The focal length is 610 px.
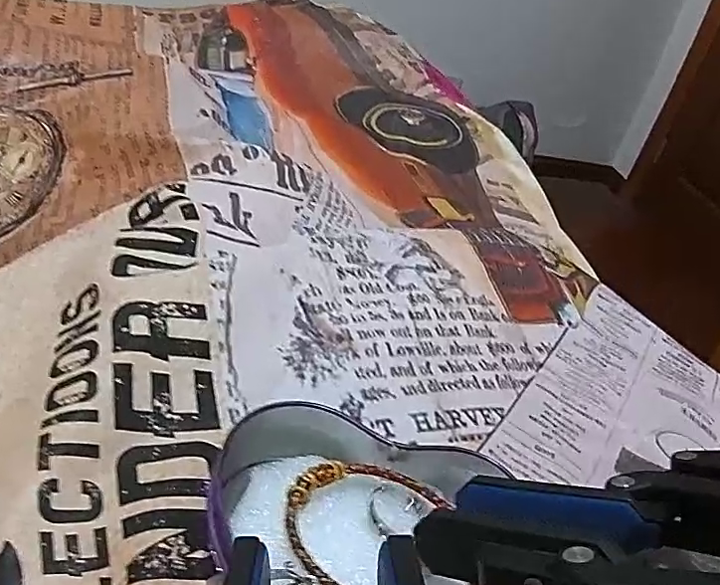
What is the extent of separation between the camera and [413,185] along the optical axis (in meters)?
0.592

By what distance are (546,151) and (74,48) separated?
5.898ft

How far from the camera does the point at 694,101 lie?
71.25 inches

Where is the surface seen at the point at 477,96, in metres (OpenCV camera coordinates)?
(0.355, -0.603, 1.768)

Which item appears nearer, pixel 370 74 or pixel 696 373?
pixel 696 373

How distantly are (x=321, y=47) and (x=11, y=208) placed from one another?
416 mm

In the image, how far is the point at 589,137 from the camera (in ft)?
6.816

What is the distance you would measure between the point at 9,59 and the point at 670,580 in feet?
1.912

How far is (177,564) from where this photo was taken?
164 millimetres

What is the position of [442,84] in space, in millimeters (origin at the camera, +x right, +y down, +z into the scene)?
(105, -268, 745)

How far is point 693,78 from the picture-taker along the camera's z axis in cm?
179.9

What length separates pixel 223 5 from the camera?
0.730 meters

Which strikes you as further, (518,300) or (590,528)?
(518,300)

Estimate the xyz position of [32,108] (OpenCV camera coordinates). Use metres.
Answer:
(-0.270, -0.166, 0.448)

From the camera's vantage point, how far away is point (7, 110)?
1.448 feet

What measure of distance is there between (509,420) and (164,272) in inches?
6.52

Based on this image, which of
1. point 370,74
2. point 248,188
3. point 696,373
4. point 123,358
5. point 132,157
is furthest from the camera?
point 370,74

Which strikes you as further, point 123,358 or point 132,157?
point 132,157

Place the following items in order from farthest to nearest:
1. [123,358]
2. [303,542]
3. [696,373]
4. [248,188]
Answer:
1. [248,188]
2. [696,373]
3. [123,358]
4. [303,542]

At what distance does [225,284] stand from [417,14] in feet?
4.786

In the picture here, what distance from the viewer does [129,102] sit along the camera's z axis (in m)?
0.464

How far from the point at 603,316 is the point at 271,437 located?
23.7 cm

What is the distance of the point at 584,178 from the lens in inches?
85.10
